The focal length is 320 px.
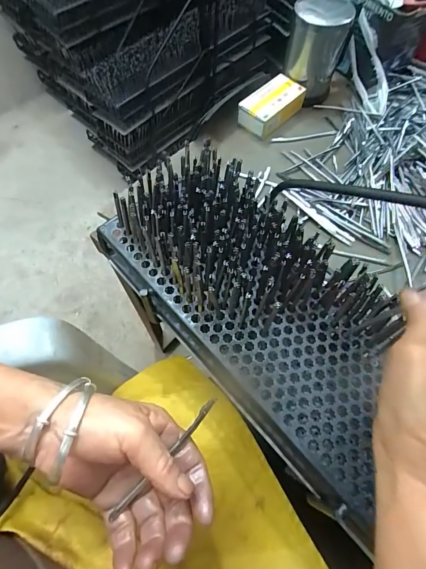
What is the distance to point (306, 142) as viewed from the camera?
47.3cm

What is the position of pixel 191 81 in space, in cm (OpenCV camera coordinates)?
(-5.9, -54.3, 86.2)

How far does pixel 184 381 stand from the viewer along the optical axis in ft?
1.249

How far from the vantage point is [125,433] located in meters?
0.208

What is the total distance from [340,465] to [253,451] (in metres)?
0.130

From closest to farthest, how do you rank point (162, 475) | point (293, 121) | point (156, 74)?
point (162, 475)
point (293, 121)
point (156, 74)

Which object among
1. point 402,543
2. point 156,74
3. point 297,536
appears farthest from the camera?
point 156,74

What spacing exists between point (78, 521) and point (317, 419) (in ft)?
0.709

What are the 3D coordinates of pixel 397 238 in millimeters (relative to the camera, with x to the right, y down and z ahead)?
(232, -58, 406)

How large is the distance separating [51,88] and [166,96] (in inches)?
18.43

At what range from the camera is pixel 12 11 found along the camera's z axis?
83.3 centimetres

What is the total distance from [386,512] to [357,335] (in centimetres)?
14.3

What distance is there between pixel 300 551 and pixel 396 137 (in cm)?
51.7

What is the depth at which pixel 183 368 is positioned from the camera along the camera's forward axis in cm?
39.8

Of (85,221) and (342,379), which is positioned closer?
(342,379)

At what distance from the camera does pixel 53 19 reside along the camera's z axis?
792 mm

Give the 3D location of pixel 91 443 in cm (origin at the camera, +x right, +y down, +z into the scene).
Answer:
(-7.7, 10.0, 20.4)

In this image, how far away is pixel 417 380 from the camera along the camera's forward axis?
6.35 inches

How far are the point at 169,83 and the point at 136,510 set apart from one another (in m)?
0.892

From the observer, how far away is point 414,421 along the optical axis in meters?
0.157

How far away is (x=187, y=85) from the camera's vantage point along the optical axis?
0.860 m

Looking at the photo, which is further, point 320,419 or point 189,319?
point 189,319

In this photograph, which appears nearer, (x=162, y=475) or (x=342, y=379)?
(x=162, y=475)
